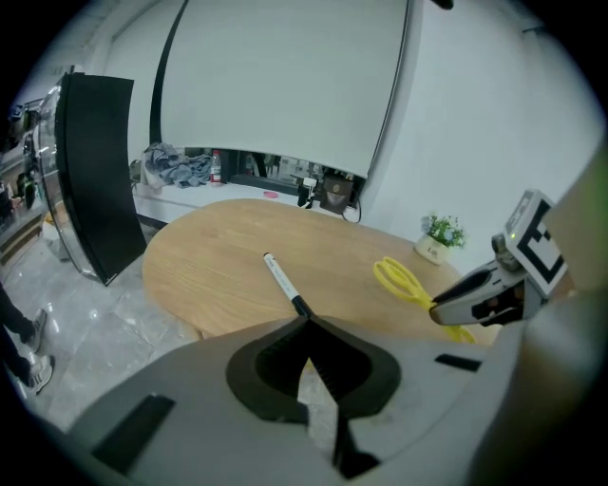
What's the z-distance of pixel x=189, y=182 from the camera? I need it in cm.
The distance from the camera to pixel x=189, y=182 is 71.5 cm.
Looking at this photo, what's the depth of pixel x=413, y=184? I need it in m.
From the lens, pixel x=413, y=184 is about 0.551 m away.
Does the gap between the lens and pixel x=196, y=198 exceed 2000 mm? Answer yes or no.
No
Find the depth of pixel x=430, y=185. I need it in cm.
In camera coordinates, pixel x=430, y=185 has a depth of 53.4 cm.
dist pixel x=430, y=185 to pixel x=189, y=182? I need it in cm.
Measured point to point, pixel x=430, y=185 and pixel x=189, y=182 are 134.6 cm apart.
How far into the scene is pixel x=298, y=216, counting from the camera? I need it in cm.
The estimated depth of pixel x=298, y=216 from the camera is 47.7 cm.
